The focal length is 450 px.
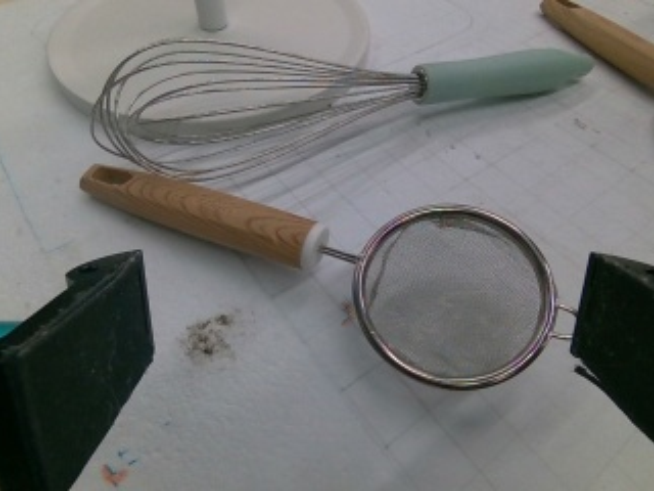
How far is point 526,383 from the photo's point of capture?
0.165 m

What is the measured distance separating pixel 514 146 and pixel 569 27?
0.140 meters

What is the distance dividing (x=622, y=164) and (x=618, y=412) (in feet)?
0.465

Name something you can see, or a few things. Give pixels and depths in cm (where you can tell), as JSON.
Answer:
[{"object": "whisk", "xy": [242, 97], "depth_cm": 24.8}, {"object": "small mesh strainer", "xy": [450, 293]}]

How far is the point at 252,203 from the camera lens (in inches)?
7.20

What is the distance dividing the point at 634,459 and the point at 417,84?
0.193 meters

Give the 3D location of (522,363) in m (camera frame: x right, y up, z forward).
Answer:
(0.064, -0.039, 0.146)

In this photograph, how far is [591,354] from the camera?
9.6 cm

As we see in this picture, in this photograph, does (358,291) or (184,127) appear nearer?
(358,291)

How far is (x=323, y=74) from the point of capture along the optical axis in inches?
10.37

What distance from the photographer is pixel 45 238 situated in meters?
0.196

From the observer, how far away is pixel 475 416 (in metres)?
0.157

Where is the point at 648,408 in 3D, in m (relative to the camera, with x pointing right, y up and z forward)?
(0.057, -0.029, 0.079)

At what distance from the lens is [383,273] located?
178 millimetres

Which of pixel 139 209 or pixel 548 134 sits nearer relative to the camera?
pixel 139 209

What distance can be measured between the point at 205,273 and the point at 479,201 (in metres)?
0.135

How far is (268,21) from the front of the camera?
0.299 m

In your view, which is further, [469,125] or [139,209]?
[469,125]
